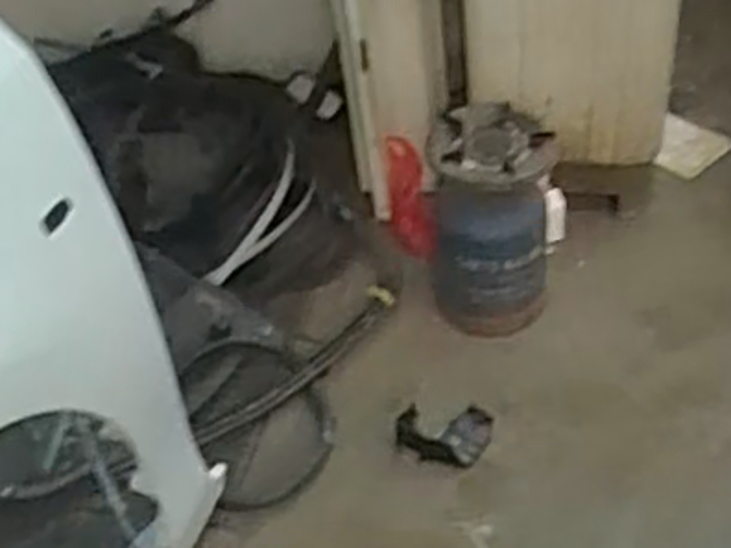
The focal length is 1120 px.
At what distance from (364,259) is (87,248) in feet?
3.387

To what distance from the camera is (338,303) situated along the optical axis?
77.37 inches

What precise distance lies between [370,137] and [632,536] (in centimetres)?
84.0

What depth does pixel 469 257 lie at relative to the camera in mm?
1830

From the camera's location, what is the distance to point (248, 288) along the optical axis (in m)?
1.994

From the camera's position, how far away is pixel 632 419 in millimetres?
1817

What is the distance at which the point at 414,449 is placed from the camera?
181.1cm

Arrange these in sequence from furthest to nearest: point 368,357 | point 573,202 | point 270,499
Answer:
1. point 573,202
2. point 368,357
3. point 270,499

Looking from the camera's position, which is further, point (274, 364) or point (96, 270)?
point (274, 364)

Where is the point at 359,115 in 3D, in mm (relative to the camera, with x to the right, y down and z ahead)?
(-11, -295, 2086)

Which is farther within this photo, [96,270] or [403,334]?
[403,334]

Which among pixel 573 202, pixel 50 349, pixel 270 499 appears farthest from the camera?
pixel 573 202

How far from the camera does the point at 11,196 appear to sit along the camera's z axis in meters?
1.072

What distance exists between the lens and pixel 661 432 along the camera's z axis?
5.874ft

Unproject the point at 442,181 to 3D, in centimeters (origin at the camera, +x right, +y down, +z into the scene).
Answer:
(12.5, -15.0, 181.8)

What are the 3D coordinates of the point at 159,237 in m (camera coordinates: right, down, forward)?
(-0.346, -0.064, 1.960)

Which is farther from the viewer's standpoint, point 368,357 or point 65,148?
point 368,357

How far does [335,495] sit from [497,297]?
0.432m

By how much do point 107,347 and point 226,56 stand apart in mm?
1471

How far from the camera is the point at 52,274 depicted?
1.078 metres

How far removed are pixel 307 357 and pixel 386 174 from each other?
405 mm

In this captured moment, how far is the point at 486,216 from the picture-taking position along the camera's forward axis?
178.4 cm

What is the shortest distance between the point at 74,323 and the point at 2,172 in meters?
0.153
